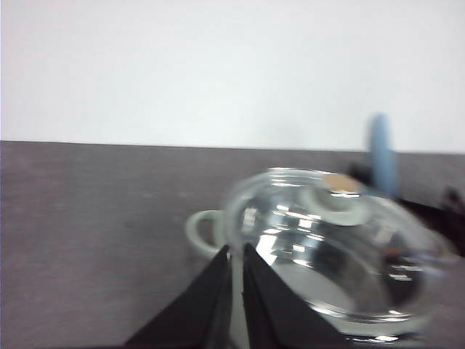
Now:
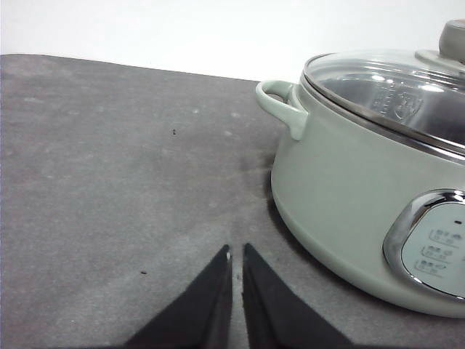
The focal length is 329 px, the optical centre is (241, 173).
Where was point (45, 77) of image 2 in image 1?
[4, 171]
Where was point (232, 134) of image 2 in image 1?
[179, 219]
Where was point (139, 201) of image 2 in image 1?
[101, 312]
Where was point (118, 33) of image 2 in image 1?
[71, 118]
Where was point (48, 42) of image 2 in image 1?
[3, 129]
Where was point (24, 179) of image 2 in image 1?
[2, 302]
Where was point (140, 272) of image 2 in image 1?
out of view
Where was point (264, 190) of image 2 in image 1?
hidden
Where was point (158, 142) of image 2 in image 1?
[114, 240]
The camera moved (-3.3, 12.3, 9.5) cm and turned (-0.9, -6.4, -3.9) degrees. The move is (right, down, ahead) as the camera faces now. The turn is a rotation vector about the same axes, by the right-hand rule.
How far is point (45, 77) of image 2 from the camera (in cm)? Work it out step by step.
Match in image 1: (4, 171)
Lens distortion: small
With the camera's turn undone = (4, 171) rotated by (0.9, 6.4, 3.9) degrees = (57, 152)
Disparity in y = 152 - 77 = 75 px
Pixels from centre = 152 - 173 = -21 px
Depth = (focal length * move down - pixels from centre * move ahead) / disparity = (329 * 12.3 - (-21) * 9.5) / 75 = (4046.7 - (-199.5)) / 75 = 4246.2 / 75 = 56.6 cm
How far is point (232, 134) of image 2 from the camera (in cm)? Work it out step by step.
Match in image 1: (179, 219)
Lens distortion: small
With the camera's turn undone = (179, 219) rotated by (0.9, 6.4, 3.9) degrees = (214, 210)
Disparity in y = 210 - 134 = 76 px
Pixels from centre = 210 - 173 = 37 px
Depth = (focal length * move down - pixels from centre * move ahead) / disparity = (329 * 12.3 - 37 * 9.5) / 76 = (4046.7 - 351.5) / 76 = 3695.2 / 76 = 48.6 cm
